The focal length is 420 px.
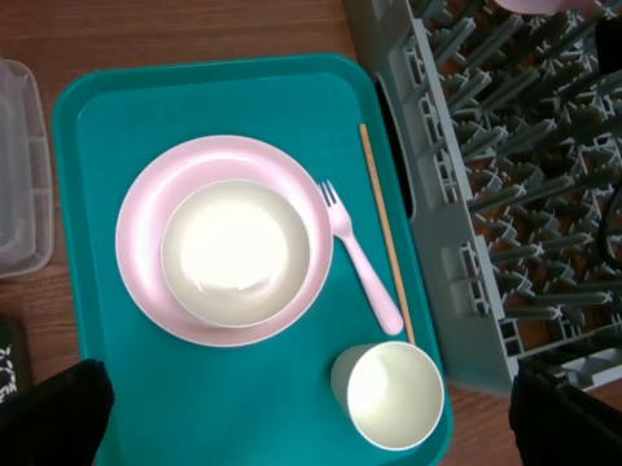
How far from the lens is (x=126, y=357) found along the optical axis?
35.2cm

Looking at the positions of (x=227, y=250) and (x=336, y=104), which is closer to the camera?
(x=227, y=250)

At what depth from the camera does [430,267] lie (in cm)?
39.3

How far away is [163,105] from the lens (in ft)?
1.29

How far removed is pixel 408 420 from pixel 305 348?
0.11 meters

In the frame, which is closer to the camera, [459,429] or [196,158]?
[196,158]

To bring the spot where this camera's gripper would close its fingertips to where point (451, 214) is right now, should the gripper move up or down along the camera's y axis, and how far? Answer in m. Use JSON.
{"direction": "up", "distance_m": 0.050}

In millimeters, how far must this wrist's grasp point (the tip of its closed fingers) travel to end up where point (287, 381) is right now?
298

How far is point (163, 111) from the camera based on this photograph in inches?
15.41

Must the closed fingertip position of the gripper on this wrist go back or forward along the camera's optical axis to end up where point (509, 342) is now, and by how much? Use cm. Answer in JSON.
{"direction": "forward", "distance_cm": 23.1}

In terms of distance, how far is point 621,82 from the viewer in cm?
46.0

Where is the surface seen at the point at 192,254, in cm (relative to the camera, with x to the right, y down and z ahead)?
(-10.4, 1.9, 36.8)

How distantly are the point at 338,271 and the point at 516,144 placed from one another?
8.99 inches

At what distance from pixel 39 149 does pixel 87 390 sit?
0.35 meters

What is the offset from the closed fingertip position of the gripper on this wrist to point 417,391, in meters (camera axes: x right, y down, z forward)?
(0.086, 0.093, 0.240)

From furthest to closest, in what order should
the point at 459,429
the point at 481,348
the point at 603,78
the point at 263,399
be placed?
the point at 603,78
the point at 459,429
the point at 263,399
the point at 481,348

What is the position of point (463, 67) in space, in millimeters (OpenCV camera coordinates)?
(166, -180, 456)

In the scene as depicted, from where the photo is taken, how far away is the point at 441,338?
0.40m

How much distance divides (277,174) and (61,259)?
19.9 cm

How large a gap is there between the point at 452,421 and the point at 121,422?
0.29m

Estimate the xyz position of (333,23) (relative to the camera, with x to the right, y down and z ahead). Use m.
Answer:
(0.024, -0.225, 0.452)

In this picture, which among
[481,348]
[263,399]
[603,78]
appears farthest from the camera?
[603,78]

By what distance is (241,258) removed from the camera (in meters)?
0.38

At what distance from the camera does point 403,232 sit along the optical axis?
0.41 m

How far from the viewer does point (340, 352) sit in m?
0.39

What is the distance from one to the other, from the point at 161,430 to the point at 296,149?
0.909ft
